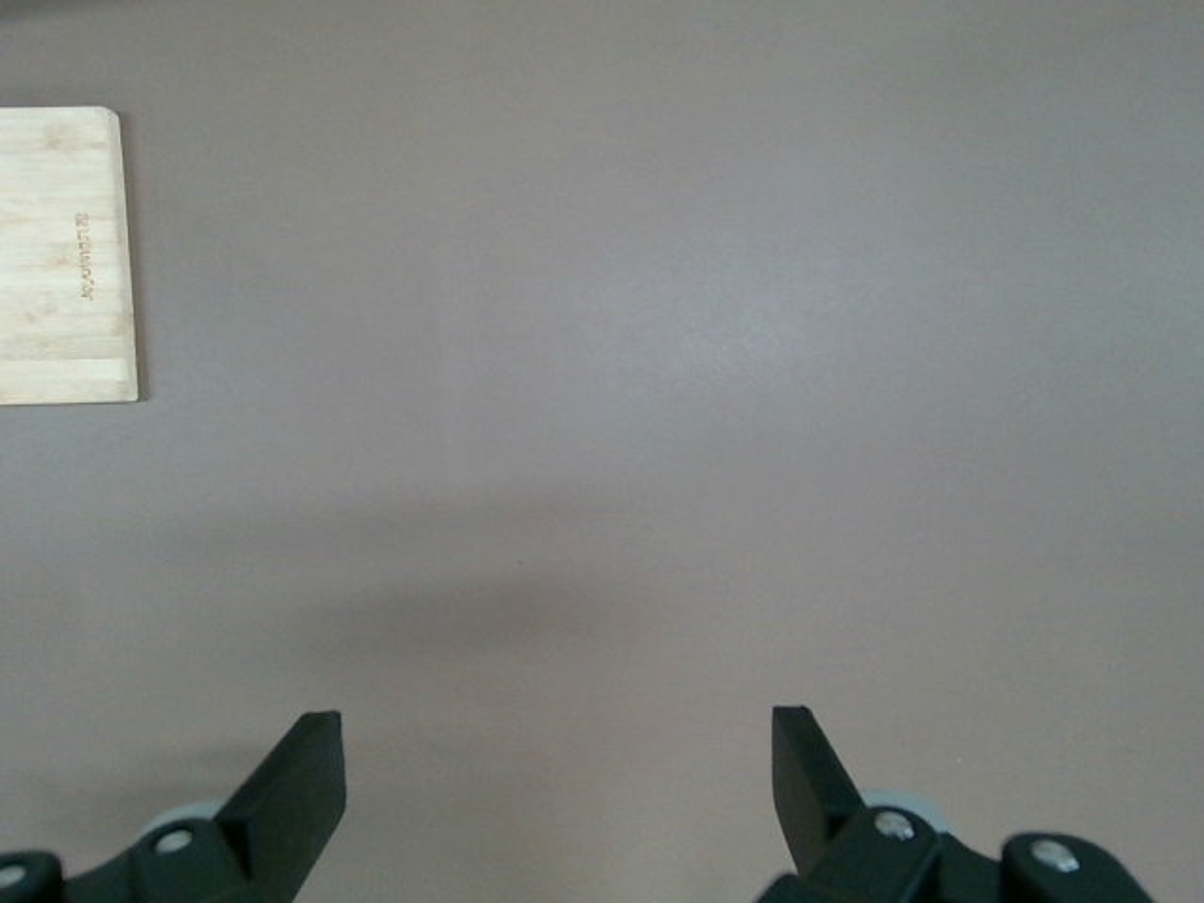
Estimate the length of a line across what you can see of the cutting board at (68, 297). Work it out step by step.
Real span ≈ 23.8 cm
Opposite edges: (68, 108), (68, 401)
Span in pixels = 401 - 108 = 293 px
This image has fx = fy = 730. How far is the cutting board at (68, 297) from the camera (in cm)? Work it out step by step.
Distance from the camera = focal length * real span / span in pixels = 730 * 23.8 / 293 = 59.3 cm
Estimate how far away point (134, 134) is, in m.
0.601
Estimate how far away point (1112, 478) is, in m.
0.618
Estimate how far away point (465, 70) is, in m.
0.596
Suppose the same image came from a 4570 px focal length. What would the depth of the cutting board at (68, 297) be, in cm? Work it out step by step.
Distance from the camera = focal length * real span / span in pixels = 4570 * 23.8 / 293 = 371.2 cm
